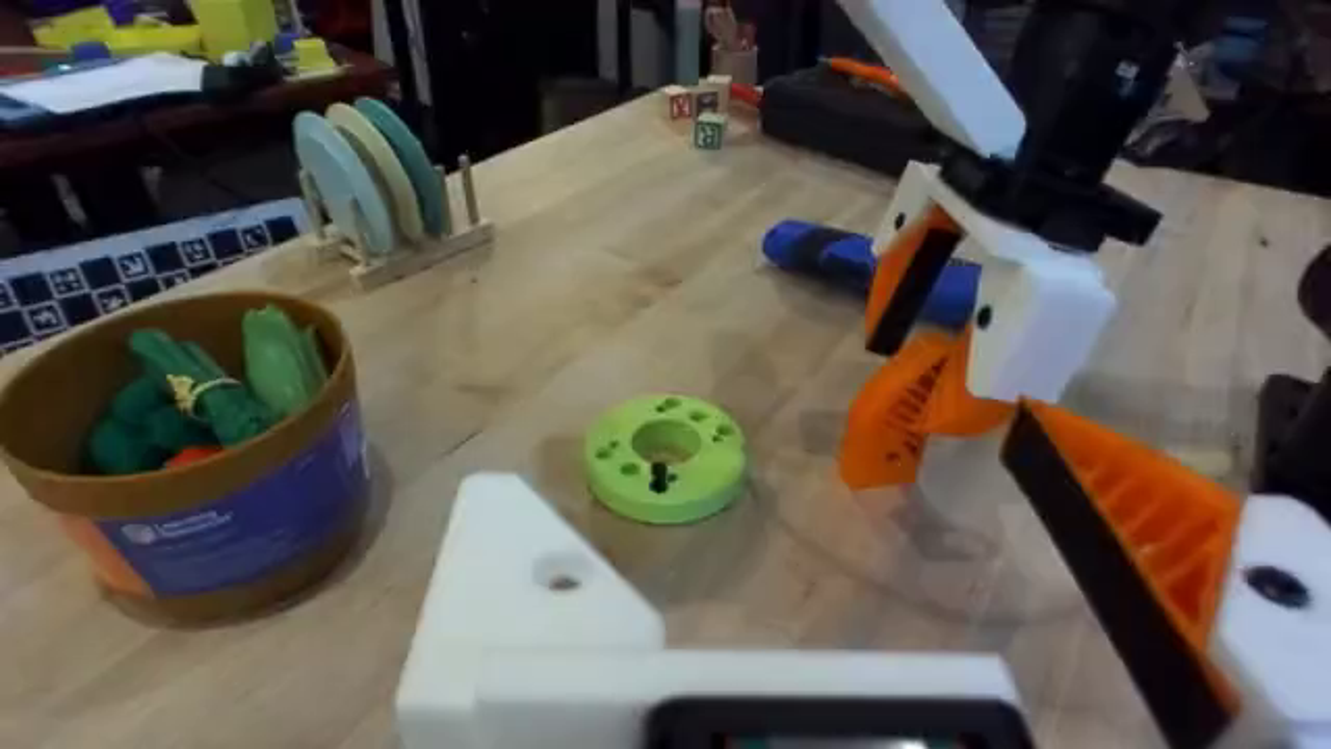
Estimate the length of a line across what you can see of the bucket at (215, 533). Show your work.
True span ~ 15.4 cm
Edges: (162, 305), (207, 620)
Span in the image = sqrt((207 - 162)**2 + (620 - 305)**2) = 318 px
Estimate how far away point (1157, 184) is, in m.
0.773
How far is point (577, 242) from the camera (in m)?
0.649
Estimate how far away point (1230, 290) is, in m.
0.597
